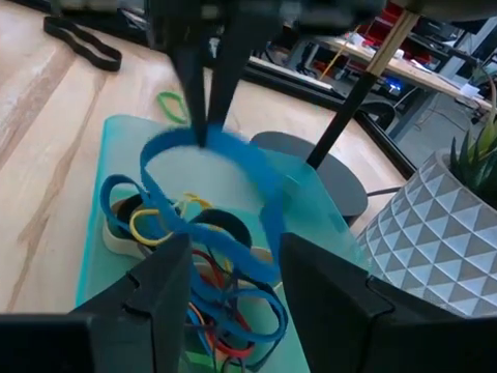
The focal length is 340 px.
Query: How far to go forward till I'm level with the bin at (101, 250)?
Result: Close to 0.114 m.
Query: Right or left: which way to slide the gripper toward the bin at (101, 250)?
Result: The answer is left.
